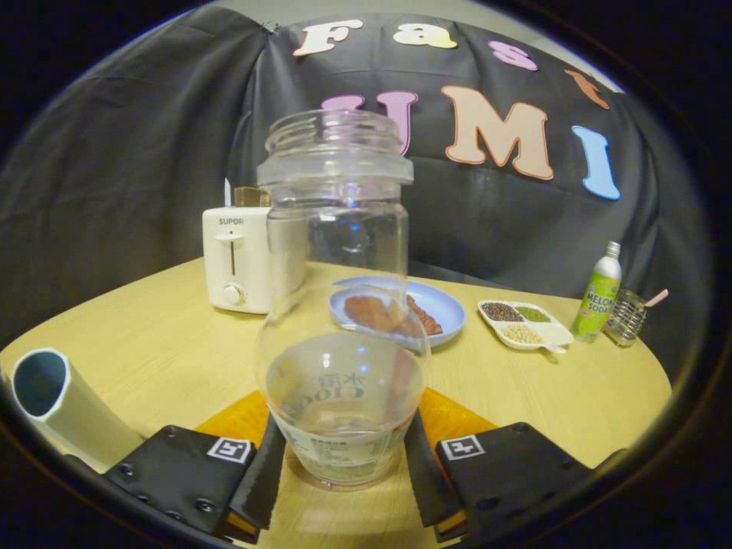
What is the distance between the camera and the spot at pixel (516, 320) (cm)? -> 33.5 centimeters
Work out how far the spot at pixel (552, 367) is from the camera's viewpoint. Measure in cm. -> 24.6 centimeters
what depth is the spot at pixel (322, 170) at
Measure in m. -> 0.061 meters
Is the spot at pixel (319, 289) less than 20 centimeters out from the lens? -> yep
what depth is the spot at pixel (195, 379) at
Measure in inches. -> 7.8 inches
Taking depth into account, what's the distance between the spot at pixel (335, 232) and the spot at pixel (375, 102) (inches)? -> 33.4 inches
